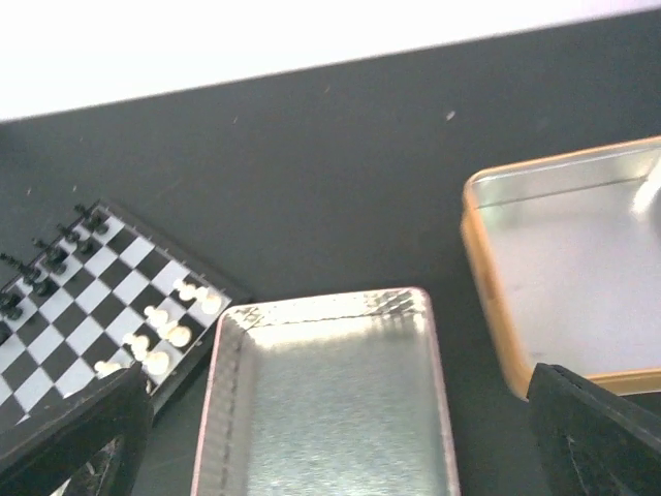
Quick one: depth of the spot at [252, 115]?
56.4 centimetres.
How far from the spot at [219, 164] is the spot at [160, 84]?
26.6 centimetres.
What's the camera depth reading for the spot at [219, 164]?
52.0 centimetres.
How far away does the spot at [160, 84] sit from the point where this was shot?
67.2 centimetres.
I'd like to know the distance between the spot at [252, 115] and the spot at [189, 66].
17.2 centimetres.
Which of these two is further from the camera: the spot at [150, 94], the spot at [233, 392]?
The spot at [150, 94].
